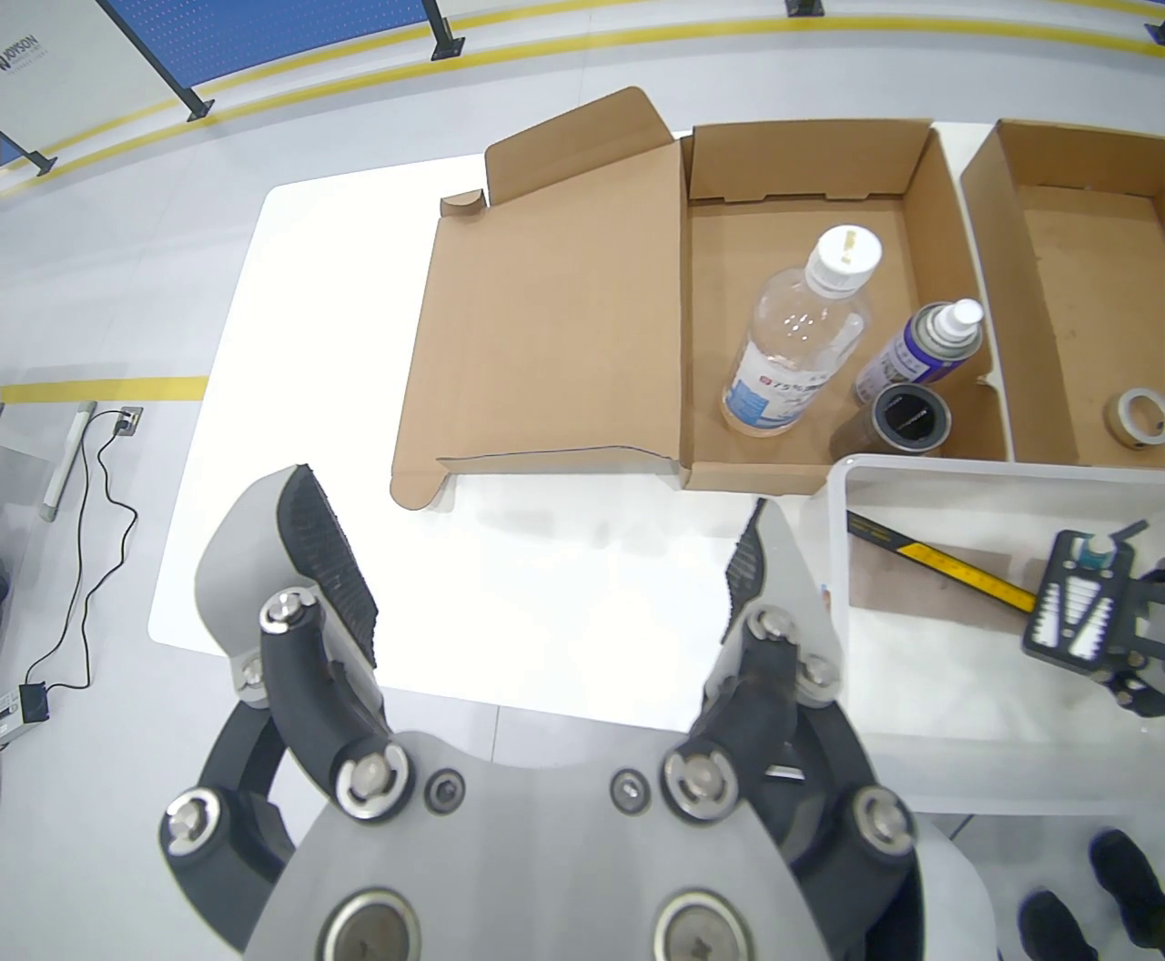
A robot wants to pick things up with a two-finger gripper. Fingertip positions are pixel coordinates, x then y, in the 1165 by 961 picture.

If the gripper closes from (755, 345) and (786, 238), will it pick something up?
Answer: No

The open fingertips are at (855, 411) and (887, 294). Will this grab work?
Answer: No

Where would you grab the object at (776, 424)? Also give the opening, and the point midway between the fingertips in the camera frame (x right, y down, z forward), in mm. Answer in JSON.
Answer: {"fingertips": [[757, 286], [884, 324]], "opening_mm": 68, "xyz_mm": [145, -98, 230]}

